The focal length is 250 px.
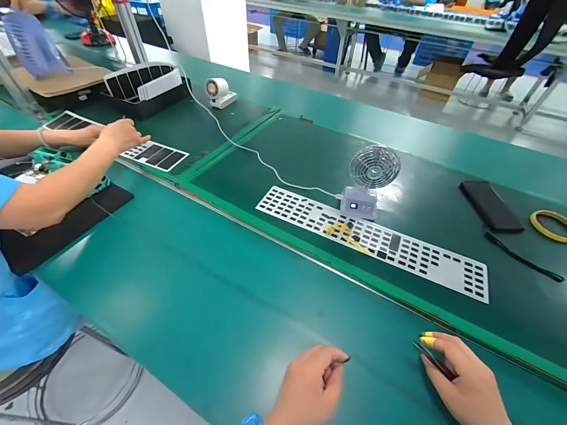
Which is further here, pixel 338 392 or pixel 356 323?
pixel 356 323

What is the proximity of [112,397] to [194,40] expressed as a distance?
7.071 feet

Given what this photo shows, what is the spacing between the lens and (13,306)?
0.469 meters

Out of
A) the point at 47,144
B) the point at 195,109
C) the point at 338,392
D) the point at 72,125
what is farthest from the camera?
the point at 195,109

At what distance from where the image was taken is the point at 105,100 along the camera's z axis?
33.31 inches

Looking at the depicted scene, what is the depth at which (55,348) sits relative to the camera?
1.809 ft

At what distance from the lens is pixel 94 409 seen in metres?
0.905

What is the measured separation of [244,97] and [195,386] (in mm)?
2576

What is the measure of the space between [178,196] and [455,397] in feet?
2.017

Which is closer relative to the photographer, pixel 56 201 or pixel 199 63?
pixel 56 201

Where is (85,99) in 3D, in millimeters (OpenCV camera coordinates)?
(-662, -377, 828)

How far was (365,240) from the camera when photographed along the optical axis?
52.5 cm

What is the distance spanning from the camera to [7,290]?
460mm

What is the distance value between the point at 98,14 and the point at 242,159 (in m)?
1.378

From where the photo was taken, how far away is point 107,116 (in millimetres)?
860

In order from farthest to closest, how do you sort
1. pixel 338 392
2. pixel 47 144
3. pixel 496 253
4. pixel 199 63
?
pixel 199 63 > pixel 47 144 > pixel 496 253 > pixel 338 392

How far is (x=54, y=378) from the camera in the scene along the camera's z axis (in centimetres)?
93.4

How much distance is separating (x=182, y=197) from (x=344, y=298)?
429 mm

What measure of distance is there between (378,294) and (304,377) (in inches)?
8.22

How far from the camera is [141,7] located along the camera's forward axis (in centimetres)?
181.4

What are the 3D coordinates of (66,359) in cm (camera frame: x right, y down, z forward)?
(-83.7, 56.9, 95.7)

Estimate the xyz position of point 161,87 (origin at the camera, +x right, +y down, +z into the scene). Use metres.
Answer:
(-0.403, -0.416, 0.822)

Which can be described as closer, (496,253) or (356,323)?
(356,323)
